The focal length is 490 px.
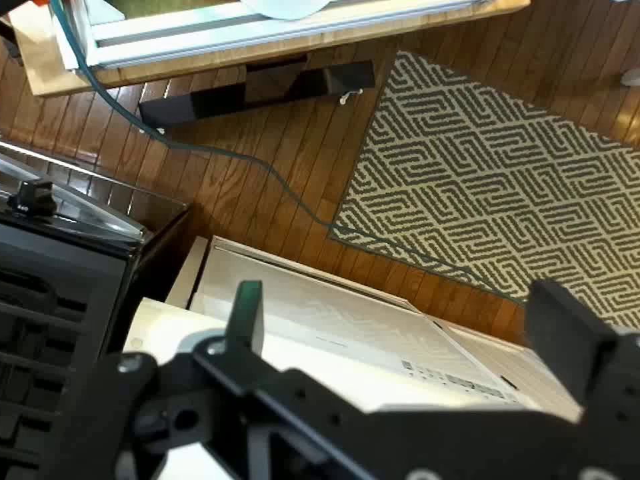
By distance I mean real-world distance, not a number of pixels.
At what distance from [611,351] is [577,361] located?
1.2cm

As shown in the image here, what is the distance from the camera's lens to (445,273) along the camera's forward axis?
158.2cm

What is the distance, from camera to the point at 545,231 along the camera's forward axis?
1.612 m

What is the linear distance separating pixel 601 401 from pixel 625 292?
1885 mm

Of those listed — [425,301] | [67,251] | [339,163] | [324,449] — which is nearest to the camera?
[324,449]

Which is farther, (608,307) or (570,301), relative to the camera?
(608,307)

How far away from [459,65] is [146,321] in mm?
1285

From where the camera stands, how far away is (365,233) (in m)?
1.518

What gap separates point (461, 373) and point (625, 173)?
1170mm

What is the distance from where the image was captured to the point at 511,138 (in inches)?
60.87

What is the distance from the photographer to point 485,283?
1.609 m

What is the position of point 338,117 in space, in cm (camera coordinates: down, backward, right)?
(-36.2, -145.0, 5.3)

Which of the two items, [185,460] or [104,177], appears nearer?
[185,460]

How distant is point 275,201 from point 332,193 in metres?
0.175

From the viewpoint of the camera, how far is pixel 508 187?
5.147ft

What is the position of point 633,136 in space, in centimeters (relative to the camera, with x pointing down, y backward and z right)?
(-33.4, -161.5, 100.8)

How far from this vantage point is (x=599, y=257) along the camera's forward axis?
165.9 centimetres

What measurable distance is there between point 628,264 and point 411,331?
101.9 centimetres

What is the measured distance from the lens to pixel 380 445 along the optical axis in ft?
0.251

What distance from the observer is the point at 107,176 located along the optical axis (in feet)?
4.479

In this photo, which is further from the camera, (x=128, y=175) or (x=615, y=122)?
(x=615, y=122)

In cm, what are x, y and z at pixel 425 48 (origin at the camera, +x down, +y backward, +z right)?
(-56.6, -145.8, 31.0)

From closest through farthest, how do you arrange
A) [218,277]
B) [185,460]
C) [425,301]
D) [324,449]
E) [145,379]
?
[324,449] < [145,379] < [185,460] < [218,277] < [425,301]
